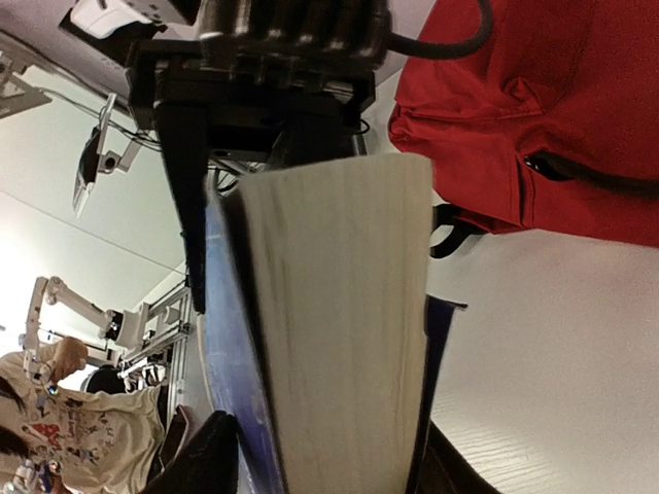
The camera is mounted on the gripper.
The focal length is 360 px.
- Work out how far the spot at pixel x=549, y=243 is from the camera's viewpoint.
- The camera is 29.1 cm from the spot at pixel x=549, y=243.
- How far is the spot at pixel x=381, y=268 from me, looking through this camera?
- 5.6 cm.
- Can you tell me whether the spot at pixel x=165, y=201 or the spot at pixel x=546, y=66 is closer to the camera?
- The spot at pixel x=546, y=66 sits closer.
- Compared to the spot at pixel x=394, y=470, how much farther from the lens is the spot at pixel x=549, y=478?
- Approximately 14.2 cm.
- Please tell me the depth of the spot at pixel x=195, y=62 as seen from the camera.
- The spot at pixel x=195, y=62 sits about 12.0 cm away.
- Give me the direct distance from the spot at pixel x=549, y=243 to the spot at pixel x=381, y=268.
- Around 31.3 cm.
